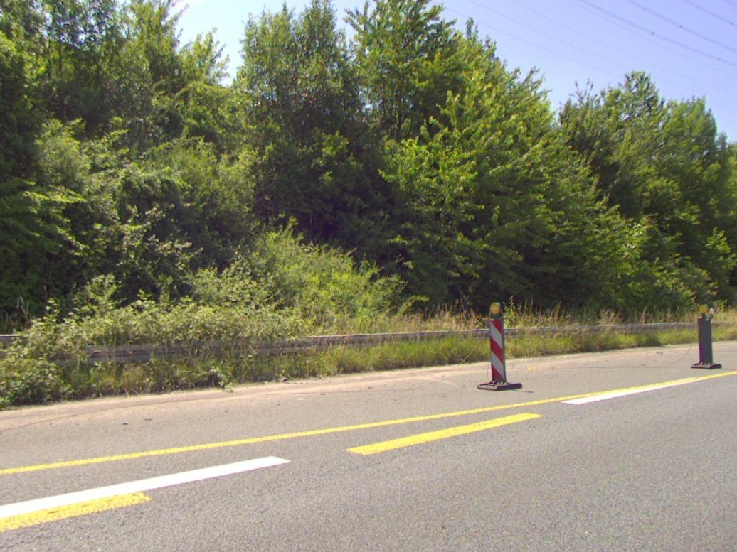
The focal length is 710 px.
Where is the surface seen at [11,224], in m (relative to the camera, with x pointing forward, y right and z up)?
(12.80, -6.86, 0.96)

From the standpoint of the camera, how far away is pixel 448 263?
28.9 m

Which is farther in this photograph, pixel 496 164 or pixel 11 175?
pixel 496 164

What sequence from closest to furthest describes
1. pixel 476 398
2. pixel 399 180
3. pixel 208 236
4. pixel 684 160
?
pixel 476 398, pixel 208 236, pixel 399 180, pixel 684 160

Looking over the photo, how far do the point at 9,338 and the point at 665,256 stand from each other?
37.0m

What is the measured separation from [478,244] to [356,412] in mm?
17312

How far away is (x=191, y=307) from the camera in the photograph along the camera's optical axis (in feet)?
43.0

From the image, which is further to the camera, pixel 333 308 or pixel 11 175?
pixel 333 308

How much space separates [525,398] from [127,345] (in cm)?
657

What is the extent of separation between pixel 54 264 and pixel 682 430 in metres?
11.6

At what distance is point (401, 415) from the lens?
30.9ft

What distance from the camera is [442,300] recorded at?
24817 mm

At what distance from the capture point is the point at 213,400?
1040 centimetres

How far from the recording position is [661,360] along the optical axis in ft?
63.8

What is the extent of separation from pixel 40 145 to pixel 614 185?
1099 inches

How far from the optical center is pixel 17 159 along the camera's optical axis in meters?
15.1

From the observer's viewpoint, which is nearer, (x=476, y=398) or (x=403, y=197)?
(x=476, y=398)

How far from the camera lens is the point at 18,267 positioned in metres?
13.1

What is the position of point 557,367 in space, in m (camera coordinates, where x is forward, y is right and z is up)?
(17.01, 4.26, -2.04)

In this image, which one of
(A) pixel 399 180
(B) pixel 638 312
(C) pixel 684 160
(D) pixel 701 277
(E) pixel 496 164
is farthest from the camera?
(C) pixel 684 160

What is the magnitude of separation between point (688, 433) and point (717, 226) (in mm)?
46045

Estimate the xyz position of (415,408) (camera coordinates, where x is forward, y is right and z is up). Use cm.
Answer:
(994, 61, -178)

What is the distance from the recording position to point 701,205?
147 ft
